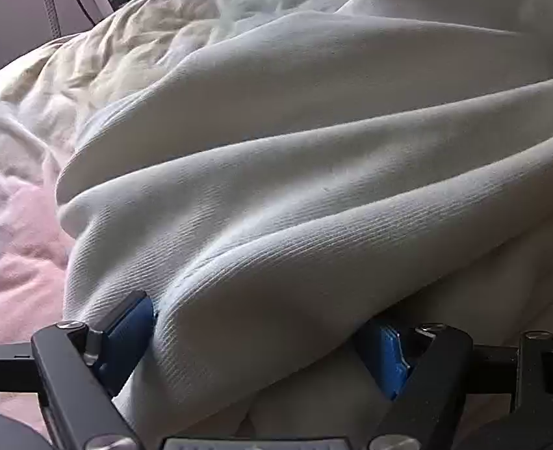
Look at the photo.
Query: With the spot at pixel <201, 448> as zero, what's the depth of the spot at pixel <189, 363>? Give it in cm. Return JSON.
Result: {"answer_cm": 5.6}
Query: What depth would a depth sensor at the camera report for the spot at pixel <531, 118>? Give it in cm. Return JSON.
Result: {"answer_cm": 13.4}
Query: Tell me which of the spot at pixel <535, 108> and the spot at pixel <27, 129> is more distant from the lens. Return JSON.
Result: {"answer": "spot at pixel <27, 129>"}
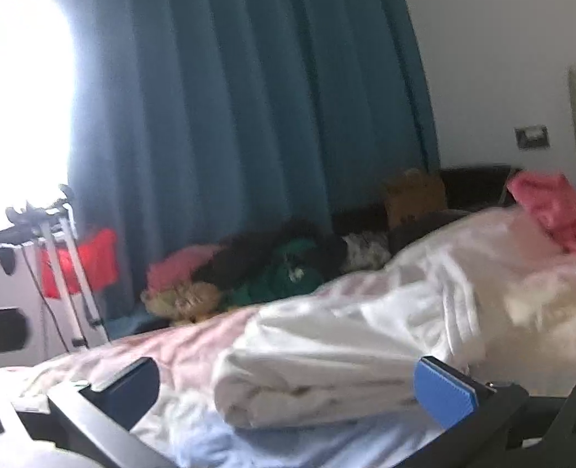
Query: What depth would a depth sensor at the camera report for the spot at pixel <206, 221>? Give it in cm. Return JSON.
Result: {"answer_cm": 158.8}
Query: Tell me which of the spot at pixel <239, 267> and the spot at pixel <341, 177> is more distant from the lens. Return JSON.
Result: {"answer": "spot at pixel <341, 177>"}
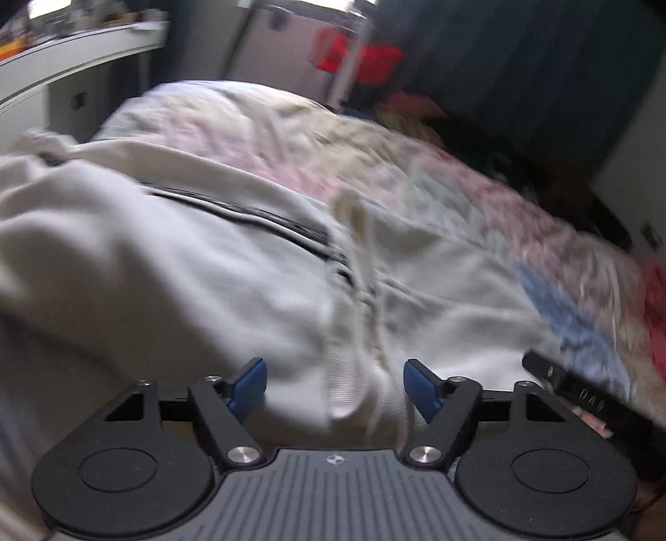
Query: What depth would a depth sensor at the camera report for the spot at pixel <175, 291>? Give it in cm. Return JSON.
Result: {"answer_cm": 15.5}
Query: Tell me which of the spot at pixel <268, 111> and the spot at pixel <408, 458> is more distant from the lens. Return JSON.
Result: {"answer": "spot at pixel <268, 111>"}
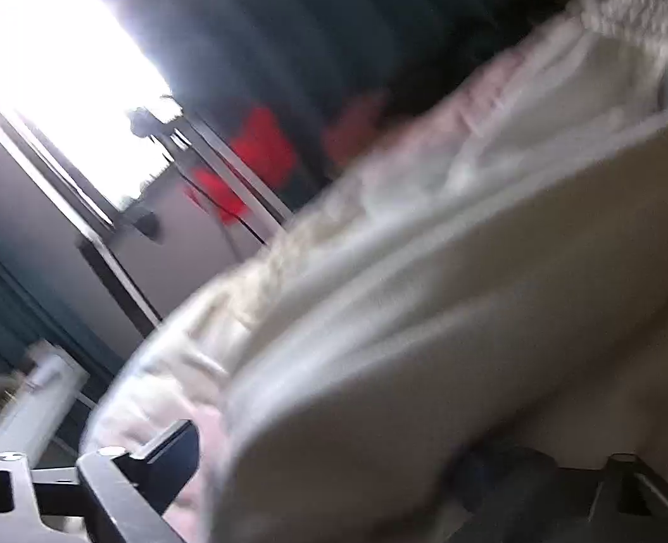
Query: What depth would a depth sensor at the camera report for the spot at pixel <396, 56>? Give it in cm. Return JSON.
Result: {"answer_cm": 138.3}
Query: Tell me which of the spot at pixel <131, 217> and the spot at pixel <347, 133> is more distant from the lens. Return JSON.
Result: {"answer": "spot at pixel <131, 217>"}
